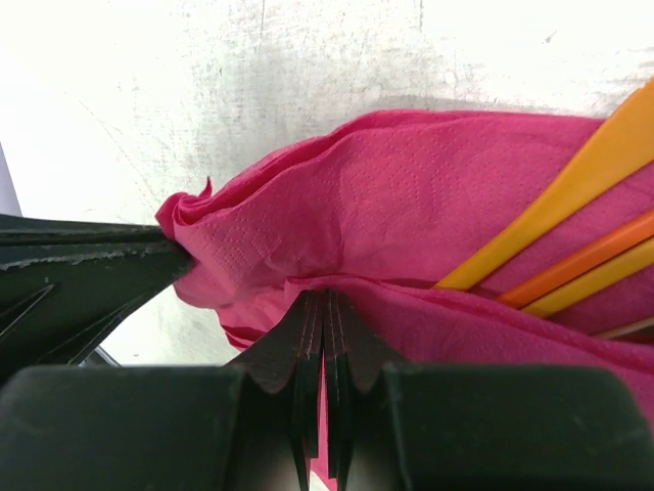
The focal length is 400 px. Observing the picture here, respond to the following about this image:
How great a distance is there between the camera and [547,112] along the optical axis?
96 millimetres

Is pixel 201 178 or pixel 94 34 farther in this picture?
pixel 94 34

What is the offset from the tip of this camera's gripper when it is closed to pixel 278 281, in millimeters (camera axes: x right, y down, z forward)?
(-15, -5, 3)

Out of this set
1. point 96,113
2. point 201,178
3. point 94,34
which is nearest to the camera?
point 201,178

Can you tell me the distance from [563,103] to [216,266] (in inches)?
4.15

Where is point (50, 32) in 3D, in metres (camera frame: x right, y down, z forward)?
(-0.207, -0.160, 0.300)

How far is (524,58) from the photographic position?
0.096m

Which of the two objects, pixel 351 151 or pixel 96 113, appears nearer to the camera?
pixel 351 151

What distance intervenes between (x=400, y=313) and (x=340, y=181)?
0.045 m

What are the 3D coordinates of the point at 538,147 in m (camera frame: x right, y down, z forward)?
(0.052, -0.023, 0.097)

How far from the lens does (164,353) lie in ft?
1.056

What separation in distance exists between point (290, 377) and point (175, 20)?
187 mm

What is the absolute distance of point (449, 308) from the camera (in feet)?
0.376

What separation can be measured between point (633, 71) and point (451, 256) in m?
0.060

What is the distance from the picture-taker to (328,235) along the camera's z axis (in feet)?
0.438

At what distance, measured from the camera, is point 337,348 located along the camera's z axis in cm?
9.0

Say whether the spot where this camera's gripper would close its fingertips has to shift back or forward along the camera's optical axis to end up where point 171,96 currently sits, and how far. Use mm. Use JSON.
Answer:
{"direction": "forward", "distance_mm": 60}

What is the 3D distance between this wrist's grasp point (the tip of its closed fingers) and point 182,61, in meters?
0.133

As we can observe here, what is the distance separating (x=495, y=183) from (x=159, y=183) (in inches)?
7.97

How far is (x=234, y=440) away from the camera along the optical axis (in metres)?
0.034

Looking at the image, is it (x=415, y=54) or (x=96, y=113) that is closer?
(x=415, y=54)

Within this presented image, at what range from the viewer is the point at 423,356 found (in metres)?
0.125

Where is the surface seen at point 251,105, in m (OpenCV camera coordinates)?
(-0.031, -0.058, 0.168)

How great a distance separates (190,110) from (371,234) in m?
0.126

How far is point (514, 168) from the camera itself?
101 millimetres

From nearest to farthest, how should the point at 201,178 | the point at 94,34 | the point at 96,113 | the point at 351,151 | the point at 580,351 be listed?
the point at 580,351 → the point at 351,151 → the point at 201,178 → the point at 94,34 → the point at 96,113

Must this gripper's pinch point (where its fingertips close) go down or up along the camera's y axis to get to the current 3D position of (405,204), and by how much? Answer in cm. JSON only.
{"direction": "up", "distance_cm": 3.0}
